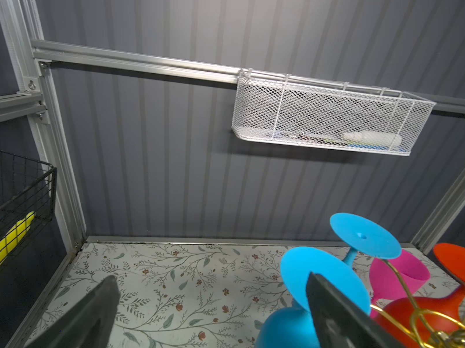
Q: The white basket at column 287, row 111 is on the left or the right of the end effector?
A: Confirmed: right.
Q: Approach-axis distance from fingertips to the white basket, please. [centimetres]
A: 32.8 centimetres in the pointing direction.
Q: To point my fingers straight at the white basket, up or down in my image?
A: Up, in its own frame.
